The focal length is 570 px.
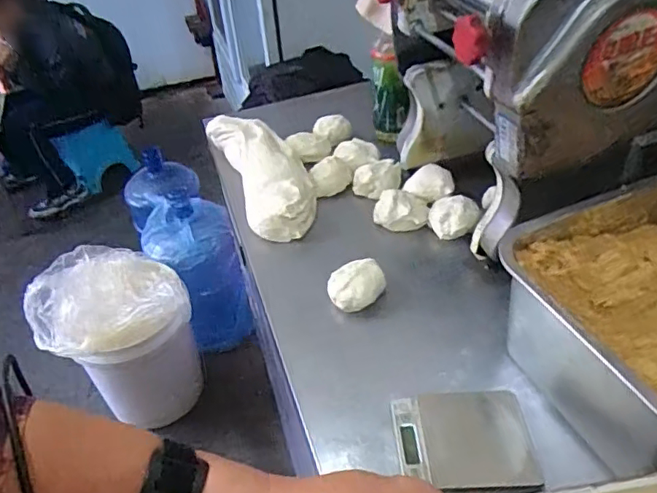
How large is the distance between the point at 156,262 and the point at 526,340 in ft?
3.603

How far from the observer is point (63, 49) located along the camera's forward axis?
1966 mm

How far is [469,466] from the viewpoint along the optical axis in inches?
21.76

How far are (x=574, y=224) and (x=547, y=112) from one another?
0.124 m

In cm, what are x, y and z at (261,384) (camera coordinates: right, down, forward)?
(-20.4, 41.8, 171.5)

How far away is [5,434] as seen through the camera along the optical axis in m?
0.326

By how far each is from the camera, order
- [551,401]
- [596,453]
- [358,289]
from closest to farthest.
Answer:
[596,453] < [551,401] < [358,289]

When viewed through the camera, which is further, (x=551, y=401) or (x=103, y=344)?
(x=103, y=344)

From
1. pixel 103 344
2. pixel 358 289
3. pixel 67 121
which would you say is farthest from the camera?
pixel 67 121

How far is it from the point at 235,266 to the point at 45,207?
112.5cm

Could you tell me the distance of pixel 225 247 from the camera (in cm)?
152.0

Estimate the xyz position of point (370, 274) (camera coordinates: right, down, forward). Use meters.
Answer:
(0.053, 0.035, 0.725)

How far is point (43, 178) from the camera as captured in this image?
2207 millimetres

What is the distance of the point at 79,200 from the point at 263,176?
1570 millimetres

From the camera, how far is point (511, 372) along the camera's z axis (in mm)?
656

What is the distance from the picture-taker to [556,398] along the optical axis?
1.933ft

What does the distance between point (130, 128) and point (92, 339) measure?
5.267 feet

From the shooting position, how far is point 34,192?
2.191m

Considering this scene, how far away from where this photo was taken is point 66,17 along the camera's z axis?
186.6 centimetres

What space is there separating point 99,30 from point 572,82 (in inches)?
76.57

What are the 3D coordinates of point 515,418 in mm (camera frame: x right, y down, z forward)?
(181, 168, 571)

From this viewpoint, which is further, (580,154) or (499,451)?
(580,154)

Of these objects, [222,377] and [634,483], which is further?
[222,377]
